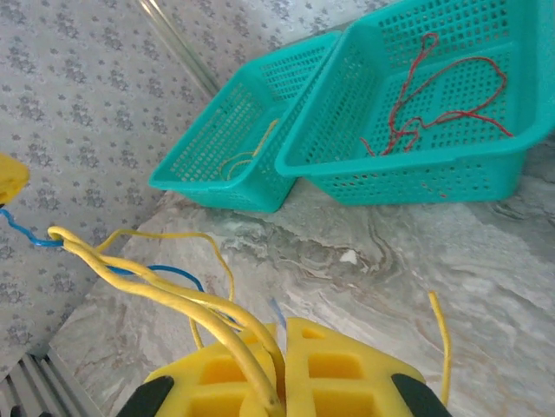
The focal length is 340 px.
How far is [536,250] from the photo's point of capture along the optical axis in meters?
0.29

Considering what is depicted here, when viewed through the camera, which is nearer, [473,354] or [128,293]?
[473,354]

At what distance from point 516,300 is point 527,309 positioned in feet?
0.03

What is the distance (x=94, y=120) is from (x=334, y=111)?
53.1 cm

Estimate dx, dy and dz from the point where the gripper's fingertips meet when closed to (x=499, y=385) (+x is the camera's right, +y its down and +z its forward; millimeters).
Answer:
(160, 93, 151)

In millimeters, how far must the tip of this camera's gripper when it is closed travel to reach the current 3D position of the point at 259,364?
29

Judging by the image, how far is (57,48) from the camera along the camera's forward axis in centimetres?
66.1

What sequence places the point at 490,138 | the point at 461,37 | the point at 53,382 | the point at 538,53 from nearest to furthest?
1. the point at 538,53
2. the point at 490,138
3. the point at 461,37
4. the point at 53,382

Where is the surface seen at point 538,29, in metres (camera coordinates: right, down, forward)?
(0.234, -0.161, 0.302)

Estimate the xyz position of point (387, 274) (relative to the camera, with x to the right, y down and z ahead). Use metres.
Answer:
(0.112, 0.067, 0.350)

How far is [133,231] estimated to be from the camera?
0.73m

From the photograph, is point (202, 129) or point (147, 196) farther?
point (147, 196)

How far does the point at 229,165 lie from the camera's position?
678mm

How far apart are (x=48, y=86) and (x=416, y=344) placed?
0.76m

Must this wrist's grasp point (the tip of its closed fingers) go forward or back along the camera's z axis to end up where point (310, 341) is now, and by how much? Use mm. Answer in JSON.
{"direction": "back", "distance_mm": 17}

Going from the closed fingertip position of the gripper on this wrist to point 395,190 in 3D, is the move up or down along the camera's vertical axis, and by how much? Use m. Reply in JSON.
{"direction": "up", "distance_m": 0.055}

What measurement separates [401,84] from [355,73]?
0.268ft

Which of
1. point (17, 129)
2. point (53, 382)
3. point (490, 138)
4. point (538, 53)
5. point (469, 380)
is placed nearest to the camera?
point (469, 380)

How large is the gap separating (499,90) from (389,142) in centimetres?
14.1

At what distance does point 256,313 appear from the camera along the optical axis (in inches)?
16.15

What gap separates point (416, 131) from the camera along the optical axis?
45.0 cm

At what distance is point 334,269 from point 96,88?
647 mm

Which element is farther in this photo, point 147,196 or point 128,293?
point 147,196

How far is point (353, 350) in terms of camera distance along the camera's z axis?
7.3cm

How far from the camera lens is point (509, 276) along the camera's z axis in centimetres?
28.6

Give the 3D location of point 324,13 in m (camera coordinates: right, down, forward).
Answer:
(0.083, -0.352, 0.607)

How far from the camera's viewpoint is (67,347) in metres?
0.59
